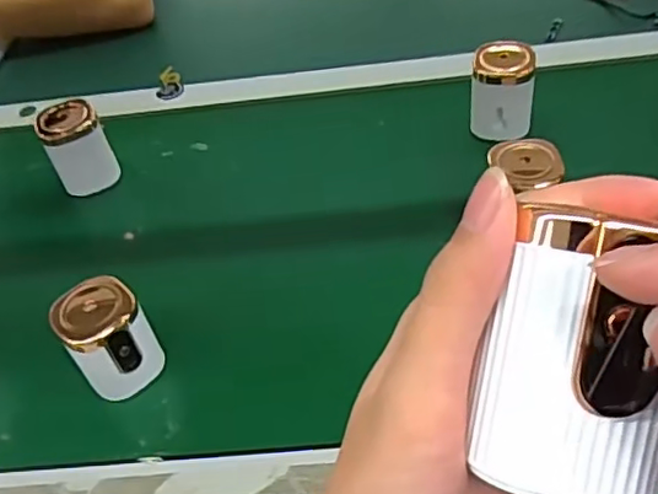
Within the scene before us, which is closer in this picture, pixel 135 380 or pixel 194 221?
pixel 135 380

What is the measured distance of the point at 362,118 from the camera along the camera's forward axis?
0.704m

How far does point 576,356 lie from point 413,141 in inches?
21.60

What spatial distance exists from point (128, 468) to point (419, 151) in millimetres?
407

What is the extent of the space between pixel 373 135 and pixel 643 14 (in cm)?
34.6

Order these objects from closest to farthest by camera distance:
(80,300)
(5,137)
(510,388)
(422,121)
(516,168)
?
(510,388), (80,300), (516,168), (422,121), (5,137)

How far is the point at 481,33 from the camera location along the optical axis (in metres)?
0.854

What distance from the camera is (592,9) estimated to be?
802 mm

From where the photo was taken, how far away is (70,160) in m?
0.649

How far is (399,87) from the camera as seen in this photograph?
0.682 meters

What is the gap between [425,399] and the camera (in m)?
0.179

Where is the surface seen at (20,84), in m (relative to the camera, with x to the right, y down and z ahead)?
(-0.376, -0.198, 0.852)

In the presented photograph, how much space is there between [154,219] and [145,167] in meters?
0.058

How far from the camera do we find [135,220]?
73.4cm

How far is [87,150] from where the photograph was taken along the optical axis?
0.654 metres

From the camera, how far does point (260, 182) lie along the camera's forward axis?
739mm

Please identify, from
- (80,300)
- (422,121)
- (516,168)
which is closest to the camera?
(80,300)

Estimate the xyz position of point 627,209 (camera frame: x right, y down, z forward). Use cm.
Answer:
(8.9, -1.1, 20.9)

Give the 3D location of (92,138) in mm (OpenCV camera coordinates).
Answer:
(-219, -101, 650)

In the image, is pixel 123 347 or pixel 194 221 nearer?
pixel 123 347

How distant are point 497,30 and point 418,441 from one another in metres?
0.757

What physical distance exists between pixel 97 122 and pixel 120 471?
331 millimetres

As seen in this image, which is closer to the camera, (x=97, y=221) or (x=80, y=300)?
(x=80, y=300)
